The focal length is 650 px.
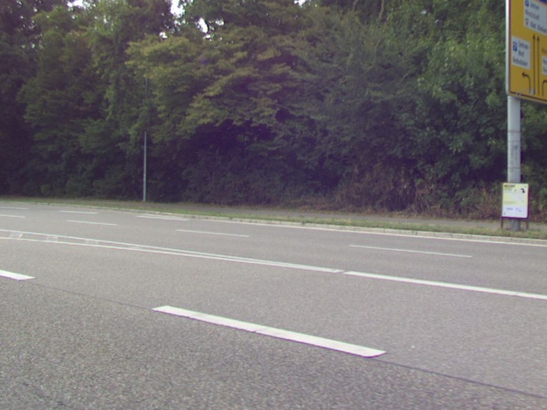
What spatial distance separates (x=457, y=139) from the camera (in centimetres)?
2303

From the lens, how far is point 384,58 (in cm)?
2306

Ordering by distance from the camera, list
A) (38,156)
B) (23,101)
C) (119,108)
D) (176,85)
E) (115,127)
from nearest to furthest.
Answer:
(176,85) → (119,108) → (115,127) → (23,101) → (38,156)

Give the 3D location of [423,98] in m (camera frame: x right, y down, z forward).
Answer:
(5.42, -3.74, 22.99)

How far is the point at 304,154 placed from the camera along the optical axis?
1151 inches

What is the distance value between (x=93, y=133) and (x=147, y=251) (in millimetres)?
28039

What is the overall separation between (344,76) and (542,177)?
8451 millimetres

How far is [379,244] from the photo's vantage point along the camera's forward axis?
14759mm

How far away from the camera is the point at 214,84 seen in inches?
1213

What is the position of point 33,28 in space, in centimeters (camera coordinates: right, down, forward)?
(-1712, -1228, 4591)

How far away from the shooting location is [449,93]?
2285 cm

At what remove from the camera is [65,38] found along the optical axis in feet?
133

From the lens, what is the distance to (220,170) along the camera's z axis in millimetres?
33267

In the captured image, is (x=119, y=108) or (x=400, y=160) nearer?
(x=400, y=160)

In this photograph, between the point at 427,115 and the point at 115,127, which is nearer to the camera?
the point at 427,115

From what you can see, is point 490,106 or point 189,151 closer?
point 490,106

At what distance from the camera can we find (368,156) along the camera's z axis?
25.6 m

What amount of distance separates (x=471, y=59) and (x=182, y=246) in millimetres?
12550

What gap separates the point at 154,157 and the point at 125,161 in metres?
5.86

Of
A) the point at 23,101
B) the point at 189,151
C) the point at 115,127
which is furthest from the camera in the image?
the point at 23,101

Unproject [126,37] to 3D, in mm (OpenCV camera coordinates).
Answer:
(-7735, -8594, 33778)

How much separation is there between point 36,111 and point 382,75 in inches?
1058

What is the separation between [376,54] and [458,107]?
3609 mm
